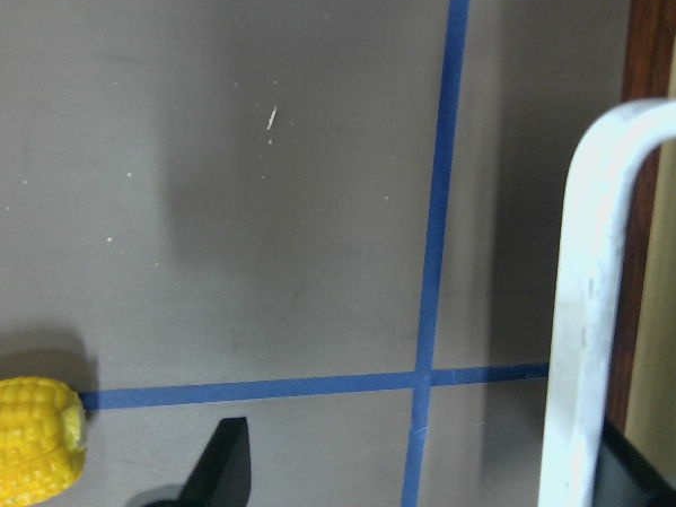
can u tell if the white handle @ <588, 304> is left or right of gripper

right

